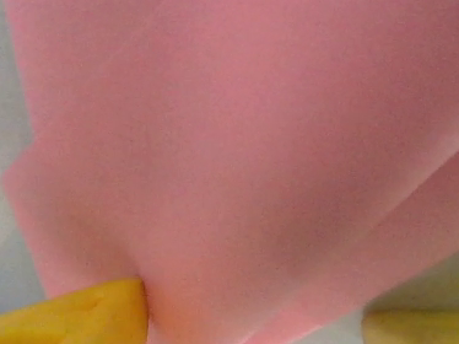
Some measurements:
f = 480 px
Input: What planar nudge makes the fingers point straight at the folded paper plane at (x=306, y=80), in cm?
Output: 0.3 centimetres right, 5.3 centimetres up
